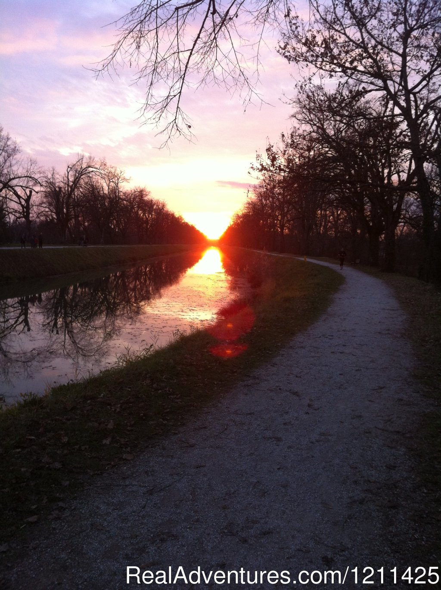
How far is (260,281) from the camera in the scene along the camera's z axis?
31.6m

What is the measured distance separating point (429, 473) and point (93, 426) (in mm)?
4231

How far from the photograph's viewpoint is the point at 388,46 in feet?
49.2

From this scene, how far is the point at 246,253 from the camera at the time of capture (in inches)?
2916

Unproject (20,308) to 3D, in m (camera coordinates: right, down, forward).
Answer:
(-10.13, 0.66, 19.05)

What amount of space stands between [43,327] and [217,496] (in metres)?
13.5

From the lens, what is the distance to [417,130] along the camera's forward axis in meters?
14.3

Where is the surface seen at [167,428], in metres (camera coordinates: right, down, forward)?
(-0.76, 1.92, 5.44)

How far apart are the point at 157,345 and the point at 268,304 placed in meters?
6.30

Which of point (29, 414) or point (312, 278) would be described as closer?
point (29, 414)

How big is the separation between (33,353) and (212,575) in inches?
408

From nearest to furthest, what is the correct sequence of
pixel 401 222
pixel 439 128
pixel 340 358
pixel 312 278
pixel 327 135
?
pixel 340 358 → pixel 327 135 → pixel 439 128 → pixel 312 278 → pixel 401 222

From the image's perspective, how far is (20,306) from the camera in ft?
63.8

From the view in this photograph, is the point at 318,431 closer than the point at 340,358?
Yes

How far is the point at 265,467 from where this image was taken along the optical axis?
14.3 feet

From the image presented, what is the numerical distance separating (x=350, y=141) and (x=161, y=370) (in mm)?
9743

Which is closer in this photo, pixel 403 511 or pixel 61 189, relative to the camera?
pixel 403 511

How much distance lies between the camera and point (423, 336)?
9477 mm

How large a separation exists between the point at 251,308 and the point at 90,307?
8631 mm

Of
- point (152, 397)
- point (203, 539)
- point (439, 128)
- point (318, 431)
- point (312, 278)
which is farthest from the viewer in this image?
point (312, 278)

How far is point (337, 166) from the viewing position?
12734mm

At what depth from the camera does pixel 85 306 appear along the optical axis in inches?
782

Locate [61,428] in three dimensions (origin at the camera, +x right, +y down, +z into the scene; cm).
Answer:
(-218, 183, 517)
